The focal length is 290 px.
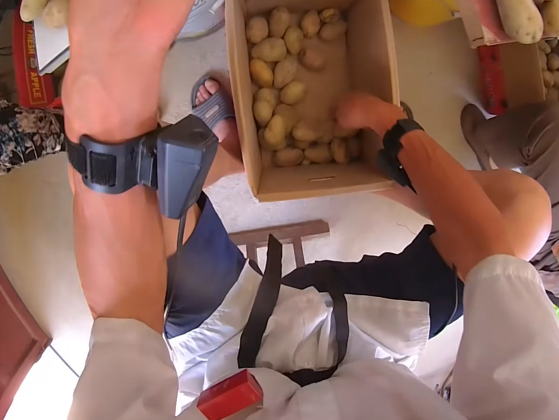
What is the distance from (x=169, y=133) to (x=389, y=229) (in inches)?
29.34

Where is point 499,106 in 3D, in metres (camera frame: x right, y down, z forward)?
(0.622, -0.286, 0.594)

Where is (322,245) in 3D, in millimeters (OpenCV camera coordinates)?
(118, 101, 790)

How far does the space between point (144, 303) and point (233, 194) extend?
1.710ft

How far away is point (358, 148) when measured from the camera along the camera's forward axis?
663 mm

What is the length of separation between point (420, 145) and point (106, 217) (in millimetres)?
349

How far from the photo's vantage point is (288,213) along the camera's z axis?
0.779m

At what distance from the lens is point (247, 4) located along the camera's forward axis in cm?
49.9

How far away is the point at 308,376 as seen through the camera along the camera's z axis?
0.335 m

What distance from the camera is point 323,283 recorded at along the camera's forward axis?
415 millimetres

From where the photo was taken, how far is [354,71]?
0.606m

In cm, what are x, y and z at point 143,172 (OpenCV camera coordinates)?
(-8.8, -2.3, 16.9)

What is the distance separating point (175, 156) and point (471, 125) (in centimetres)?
82.5

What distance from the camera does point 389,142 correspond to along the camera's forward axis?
1.226ft

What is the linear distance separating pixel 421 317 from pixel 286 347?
0.195 metres

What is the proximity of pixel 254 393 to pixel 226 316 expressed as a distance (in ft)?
0.526

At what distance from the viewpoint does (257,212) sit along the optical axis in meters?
0.770

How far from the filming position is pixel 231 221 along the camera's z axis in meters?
0.773
